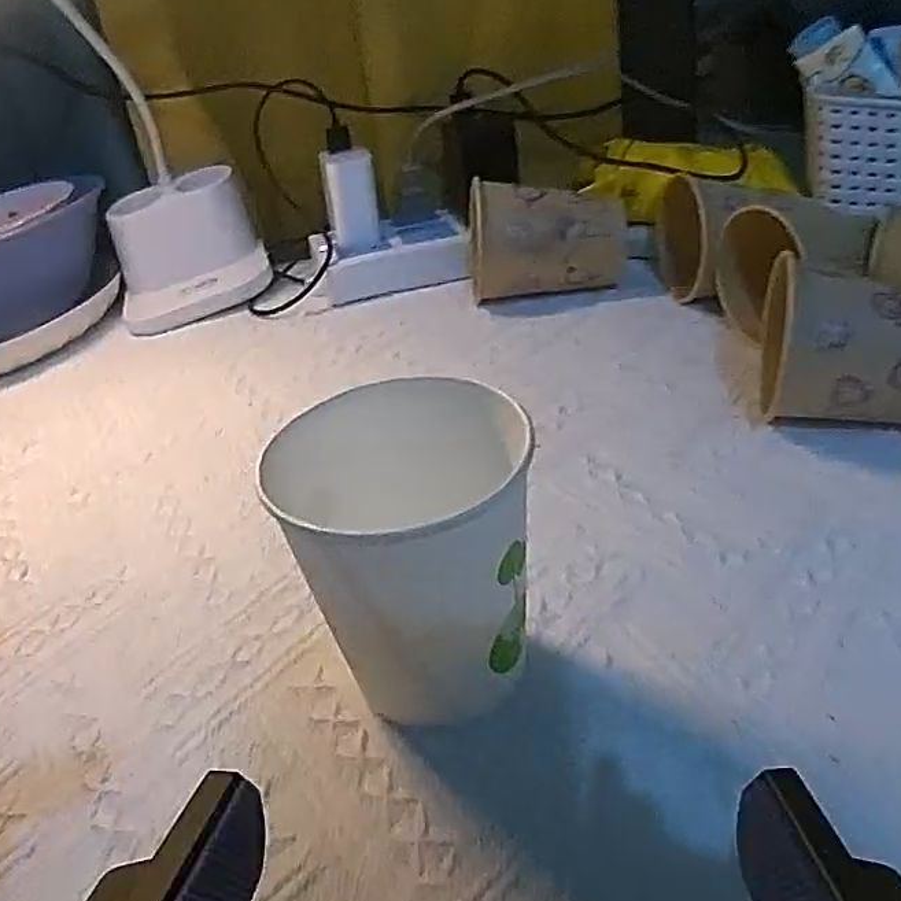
> Grasp planning: width of the white paper cup at pixel <392, 486>? (in centimeters)
6 cm
> Okay, and how long is the white paper cup at pixel <392, 486>? (in centimeters)
10 cm
> please estimate depth for the purple bowl
(in centimeters)
44 cm
